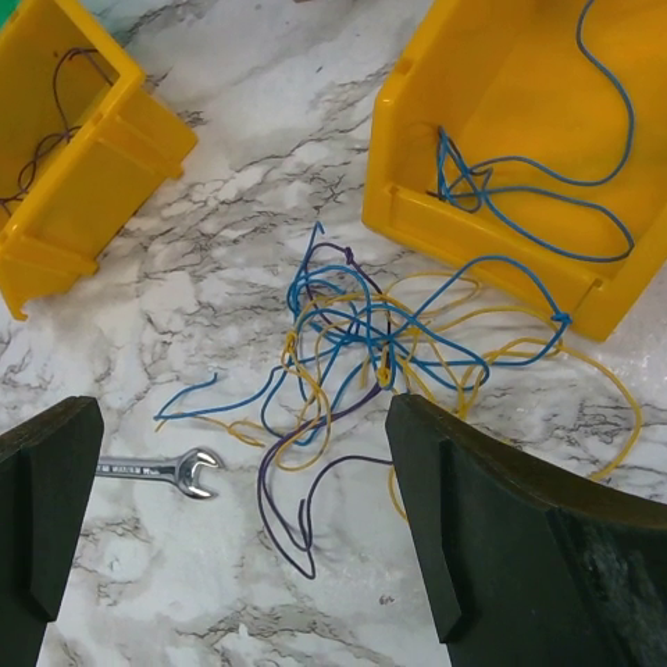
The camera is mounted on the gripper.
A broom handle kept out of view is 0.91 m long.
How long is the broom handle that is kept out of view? The broom handle is 0.91 m long.
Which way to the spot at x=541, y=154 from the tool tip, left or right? Right
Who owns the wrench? The photo can't tell.
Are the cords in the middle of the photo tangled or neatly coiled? They are tangled together in a loose heap.
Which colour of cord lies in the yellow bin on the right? A blue cord lies in the yellow bin on the right.
